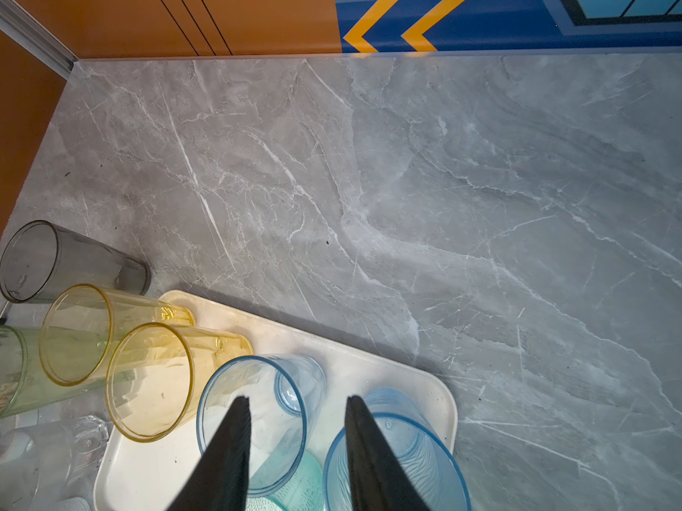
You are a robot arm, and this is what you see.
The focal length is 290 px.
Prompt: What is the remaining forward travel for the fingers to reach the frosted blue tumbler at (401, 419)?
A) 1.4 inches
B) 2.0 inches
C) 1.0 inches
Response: B) 2.0 inches

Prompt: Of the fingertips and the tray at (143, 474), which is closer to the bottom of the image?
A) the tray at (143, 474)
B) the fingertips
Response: A) the tray at (143, 474)

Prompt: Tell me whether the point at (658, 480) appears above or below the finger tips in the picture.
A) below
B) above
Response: A) below

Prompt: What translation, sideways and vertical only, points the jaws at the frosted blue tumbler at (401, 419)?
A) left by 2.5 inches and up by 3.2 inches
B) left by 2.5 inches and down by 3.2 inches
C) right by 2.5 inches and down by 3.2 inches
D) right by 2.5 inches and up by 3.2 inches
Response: C) right by 2.5 inches and down by 3.2 inches

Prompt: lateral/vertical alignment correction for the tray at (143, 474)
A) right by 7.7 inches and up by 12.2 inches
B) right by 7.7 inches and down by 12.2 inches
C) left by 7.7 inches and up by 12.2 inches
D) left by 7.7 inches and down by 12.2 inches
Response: D) left by 7.7 inches and down by 12.2 inches

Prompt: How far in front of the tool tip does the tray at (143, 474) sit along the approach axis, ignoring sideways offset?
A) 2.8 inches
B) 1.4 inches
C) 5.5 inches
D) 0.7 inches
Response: C) 5.5 inches

